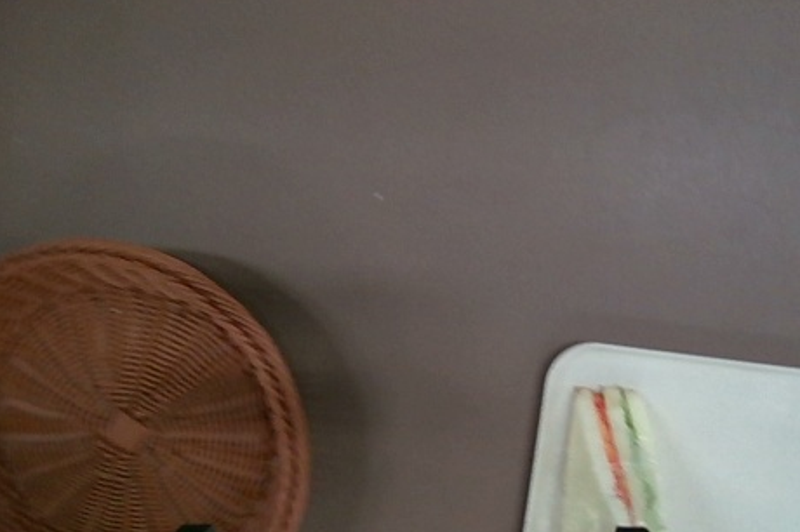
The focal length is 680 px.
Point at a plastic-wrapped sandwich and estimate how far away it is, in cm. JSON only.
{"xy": [611, 492], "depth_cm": 51.4}
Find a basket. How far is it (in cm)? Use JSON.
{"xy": [105, 404], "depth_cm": 50.3}
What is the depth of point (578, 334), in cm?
49.9
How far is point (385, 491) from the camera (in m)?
0.525
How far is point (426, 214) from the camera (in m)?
0.488
